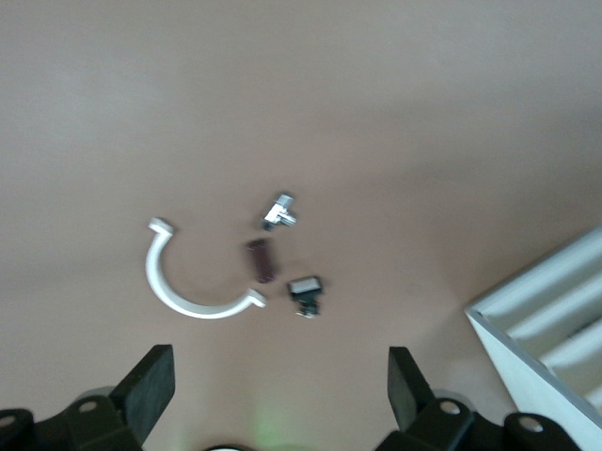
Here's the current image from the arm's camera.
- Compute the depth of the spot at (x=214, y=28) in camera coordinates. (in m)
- 0.443 metres.
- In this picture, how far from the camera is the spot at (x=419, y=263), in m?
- The camera is 0.590 metres from the spot at (x=419, y=263).
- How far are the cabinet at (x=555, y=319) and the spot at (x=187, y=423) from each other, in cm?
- I'd say 62.1 centimetres.
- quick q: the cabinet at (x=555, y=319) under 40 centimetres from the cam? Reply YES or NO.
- NO
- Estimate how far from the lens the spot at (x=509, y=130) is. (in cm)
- Roughly 53.7 centimetres.
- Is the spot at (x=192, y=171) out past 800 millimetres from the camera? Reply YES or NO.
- NO
